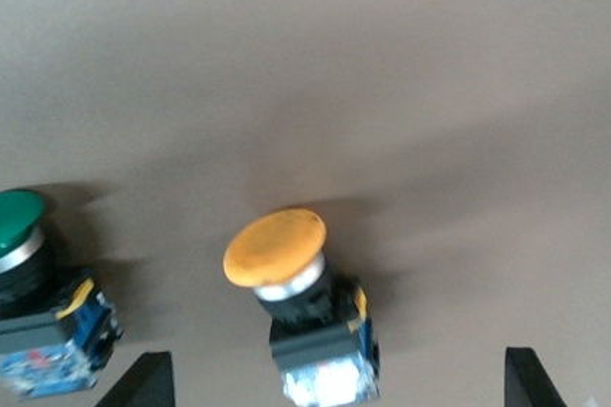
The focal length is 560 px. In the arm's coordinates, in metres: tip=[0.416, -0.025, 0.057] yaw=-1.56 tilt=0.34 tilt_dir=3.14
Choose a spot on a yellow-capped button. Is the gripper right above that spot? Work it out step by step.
Yellow-capped button: at (281, 244)
Where the gripper would land: (352, 238)
Gap right in the image ≈ -0.024 m
Gap up in the image ≈ 0.012 m
Image right, in the arm's axes = (cos(yaw), sin(yaw)) = (cos(-1.56), sin(-1.56)) = (0.011, -1.000)
Image up, in the arm's axes = (-sin(yaw), cos(yaw)) = (1.000, 0.011)
Move = gap right · image right + gap up · image up = -0.024 · (0.011, -1.000) + 0.012 · (1.000, 0.011) = (0.012, 0.024) m
Goal = tip + move = (0.416, -0.025) + (0.012, 0.024) = (0.428, -0.001) m
Length of the move = √(0.012² + 0.024²) = 0.027 m
Lined up (within 0.02 m)? 0.027 ≥ 0.02, so no
